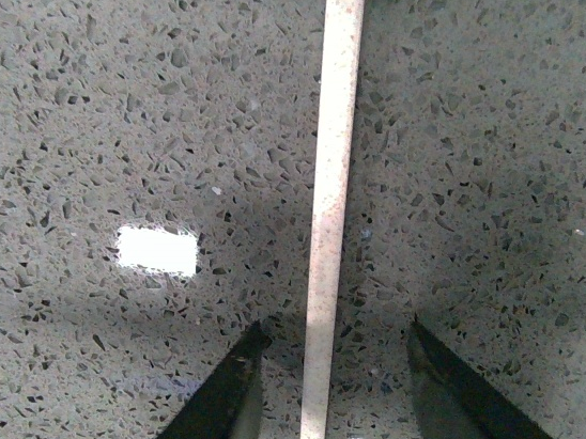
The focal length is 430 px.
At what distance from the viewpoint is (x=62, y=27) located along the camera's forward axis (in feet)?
0.281

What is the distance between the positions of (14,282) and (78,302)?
0.051ft

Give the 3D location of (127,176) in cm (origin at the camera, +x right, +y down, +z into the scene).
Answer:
(-3.5, -0.9, 9.1)

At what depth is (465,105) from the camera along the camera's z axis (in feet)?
0.281

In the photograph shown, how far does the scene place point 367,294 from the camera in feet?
0.310

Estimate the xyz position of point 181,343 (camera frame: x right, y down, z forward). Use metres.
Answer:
(-0.026, 0.029, 0.099)

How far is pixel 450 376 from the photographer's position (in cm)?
7.7

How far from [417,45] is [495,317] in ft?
0.201

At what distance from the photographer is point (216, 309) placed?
97 mm

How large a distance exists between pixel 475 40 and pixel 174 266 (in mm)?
77

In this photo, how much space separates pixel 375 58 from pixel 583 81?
0.041 m

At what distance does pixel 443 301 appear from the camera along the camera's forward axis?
95mm

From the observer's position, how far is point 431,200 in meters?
0.090

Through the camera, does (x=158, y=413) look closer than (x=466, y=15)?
No

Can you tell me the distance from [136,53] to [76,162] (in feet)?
0.086

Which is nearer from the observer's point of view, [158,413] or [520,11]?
[520,11]

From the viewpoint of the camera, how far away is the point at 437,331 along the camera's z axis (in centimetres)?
9.7

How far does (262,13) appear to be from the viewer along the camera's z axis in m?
0.083

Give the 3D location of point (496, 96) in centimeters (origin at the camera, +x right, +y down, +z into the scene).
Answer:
(4.1, -2.4, 8.5)

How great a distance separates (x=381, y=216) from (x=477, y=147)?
2.4 centimetres
